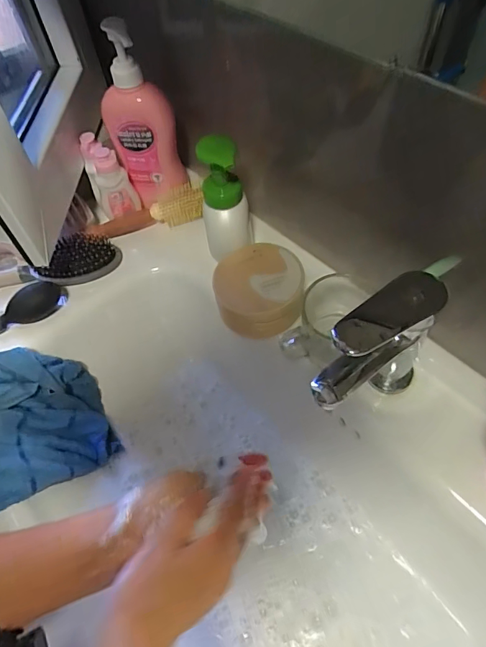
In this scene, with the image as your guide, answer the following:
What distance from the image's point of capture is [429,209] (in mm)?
838

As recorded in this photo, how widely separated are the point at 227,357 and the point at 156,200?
0.241m

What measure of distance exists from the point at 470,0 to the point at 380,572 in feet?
3.705

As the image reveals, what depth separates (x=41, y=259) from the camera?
0.477 meters

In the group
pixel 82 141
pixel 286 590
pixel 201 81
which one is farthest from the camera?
pixel 201 81

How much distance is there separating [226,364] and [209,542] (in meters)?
0.301

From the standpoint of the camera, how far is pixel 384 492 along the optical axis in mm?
486

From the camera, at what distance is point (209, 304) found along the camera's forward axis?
23.46 inches

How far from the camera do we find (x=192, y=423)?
57.2 centimetres

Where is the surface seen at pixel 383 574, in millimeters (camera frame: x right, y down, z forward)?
(151, 271, 462)

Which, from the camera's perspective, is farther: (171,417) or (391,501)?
(171,417)

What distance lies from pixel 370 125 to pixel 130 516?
705 millimetres

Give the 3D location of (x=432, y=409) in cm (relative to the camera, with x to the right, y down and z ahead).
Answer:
(19.5, 8.9, 44.1)

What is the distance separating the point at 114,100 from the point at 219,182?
17.0 cm

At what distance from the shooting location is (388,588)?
45.4 cm

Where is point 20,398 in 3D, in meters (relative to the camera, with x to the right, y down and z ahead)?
(-0.259, 0.088, 0.498)

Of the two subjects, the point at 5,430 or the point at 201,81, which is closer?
the point at 5,430

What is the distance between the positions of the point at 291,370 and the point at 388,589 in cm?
26.3

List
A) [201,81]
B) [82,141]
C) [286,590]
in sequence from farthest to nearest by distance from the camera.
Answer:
1. [201,81]
2. [82,141]
3. [286,590]

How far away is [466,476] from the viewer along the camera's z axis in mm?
429

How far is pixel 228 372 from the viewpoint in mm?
586

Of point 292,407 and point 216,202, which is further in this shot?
point 292,407

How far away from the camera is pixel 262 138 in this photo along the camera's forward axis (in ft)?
2.452
